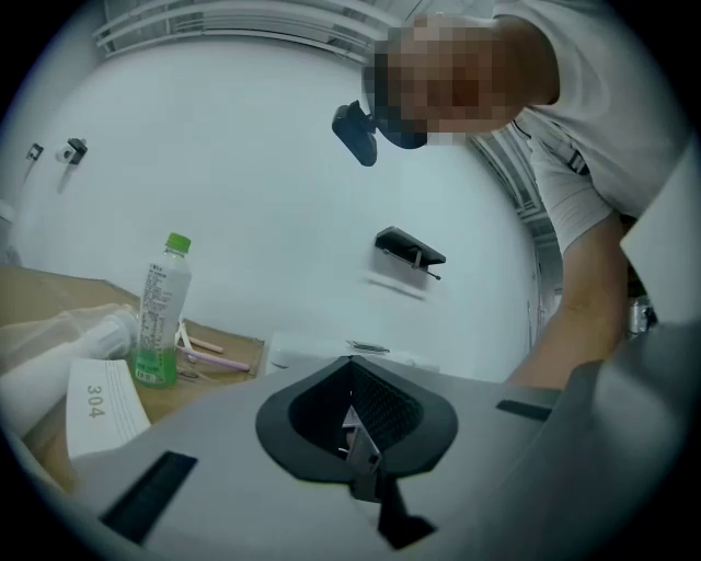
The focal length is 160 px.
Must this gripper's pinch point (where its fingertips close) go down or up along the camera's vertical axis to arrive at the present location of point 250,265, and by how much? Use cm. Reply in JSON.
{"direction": "up", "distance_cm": 9.3}

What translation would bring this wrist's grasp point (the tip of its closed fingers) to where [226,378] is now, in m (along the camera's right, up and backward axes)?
(-0.203, -0.102, -0.091)

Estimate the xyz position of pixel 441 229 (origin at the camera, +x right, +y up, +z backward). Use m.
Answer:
(0.461, 0.254, -0.749)

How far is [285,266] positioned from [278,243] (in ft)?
0.231

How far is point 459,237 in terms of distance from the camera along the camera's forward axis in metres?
0.814

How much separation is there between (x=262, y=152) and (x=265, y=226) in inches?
11.16

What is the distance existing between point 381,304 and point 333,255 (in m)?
0.234

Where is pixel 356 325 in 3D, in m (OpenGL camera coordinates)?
(0.021, -0.148, -0.520)

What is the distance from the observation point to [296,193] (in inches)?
18.93

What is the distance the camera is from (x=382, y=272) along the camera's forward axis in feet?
1.904

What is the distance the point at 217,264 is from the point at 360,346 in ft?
1.389

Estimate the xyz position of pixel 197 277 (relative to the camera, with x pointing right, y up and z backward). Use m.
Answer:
(-0.410, 0.006, -0.352)

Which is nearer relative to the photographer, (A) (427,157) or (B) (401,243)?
(B) (401,243)

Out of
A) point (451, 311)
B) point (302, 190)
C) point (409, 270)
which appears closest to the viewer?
point (302, 190)

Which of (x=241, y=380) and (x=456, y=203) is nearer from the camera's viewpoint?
(x=241, y=380)

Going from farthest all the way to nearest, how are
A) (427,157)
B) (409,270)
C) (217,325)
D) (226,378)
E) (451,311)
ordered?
1. (427,157)
2. (451,311)
3. (409,270)
4. (217,325)
5. (226,378)

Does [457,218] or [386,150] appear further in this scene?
[457,218]

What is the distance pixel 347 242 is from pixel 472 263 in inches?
31.43

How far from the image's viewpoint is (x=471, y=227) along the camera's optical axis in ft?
2.927

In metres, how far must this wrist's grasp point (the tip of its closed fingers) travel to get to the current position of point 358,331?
0.426

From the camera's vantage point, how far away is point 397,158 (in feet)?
2.236

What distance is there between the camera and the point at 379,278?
0.572 metres

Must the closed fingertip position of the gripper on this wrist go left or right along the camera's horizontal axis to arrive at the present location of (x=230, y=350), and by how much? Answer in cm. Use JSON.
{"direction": "left", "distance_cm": 26.2}

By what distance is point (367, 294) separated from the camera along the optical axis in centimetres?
54.8

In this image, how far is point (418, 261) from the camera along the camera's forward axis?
1.810ft

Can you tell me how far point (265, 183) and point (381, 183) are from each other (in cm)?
44.5

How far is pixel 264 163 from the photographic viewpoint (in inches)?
17.52
